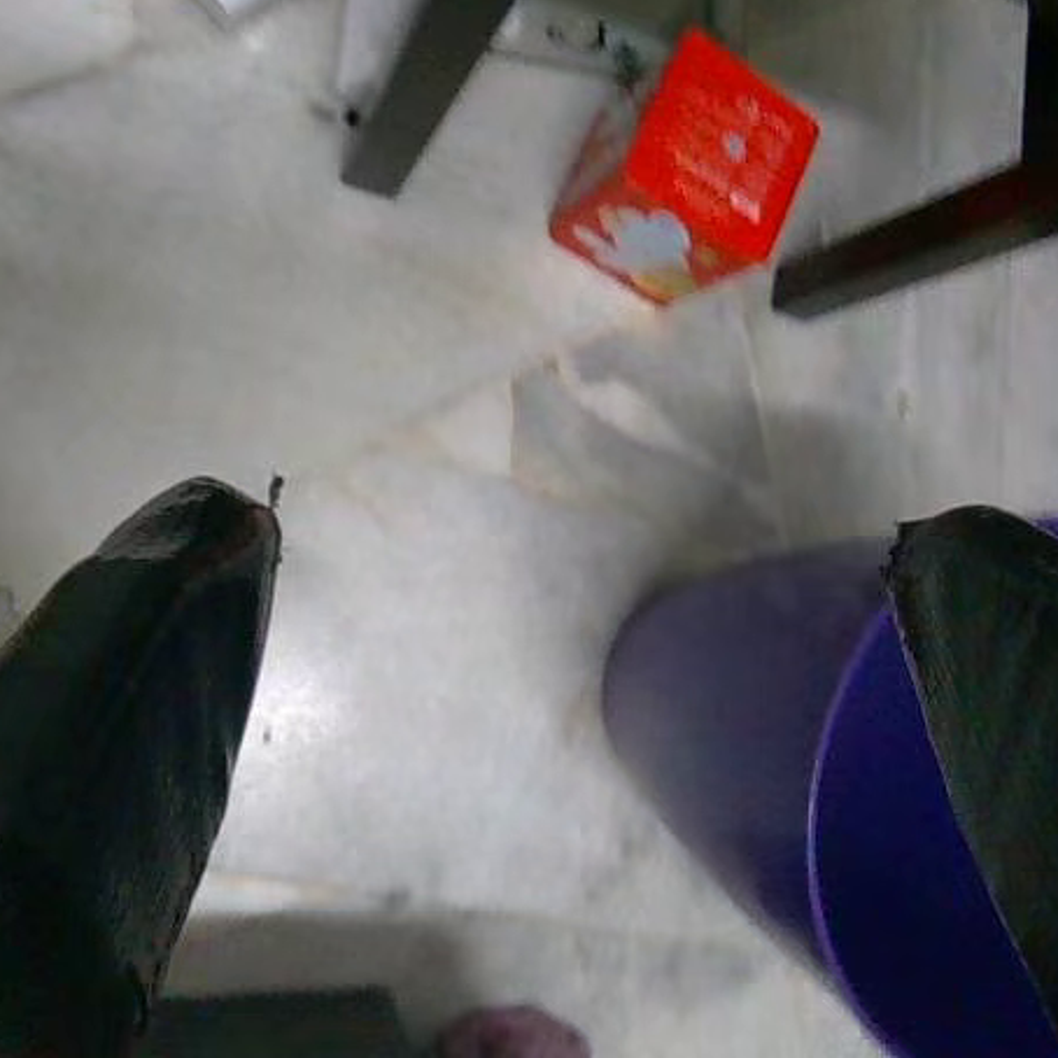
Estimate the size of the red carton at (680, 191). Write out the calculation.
Physical size ≈ 15.5 cm
Endpoints: (620, 282), (758, 75)
Size in pixels = √((758 − 620)² + (282 − 75)²) = 249 px
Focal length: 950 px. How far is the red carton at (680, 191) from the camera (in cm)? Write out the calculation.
Depth = focal length × physical size ÷ size in pixels = 950 × 15.5 ÷ 249 = 59.1 cm
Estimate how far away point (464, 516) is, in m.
0.649
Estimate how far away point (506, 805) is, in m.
0.649
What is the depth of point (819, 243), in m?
0.728
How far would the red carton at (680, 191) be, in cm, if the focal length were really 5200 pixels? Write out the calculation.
Depth = focal length × physical size ÷ size in pixels = 5200 × 15.5 ÷ 249 = 323.7 cm
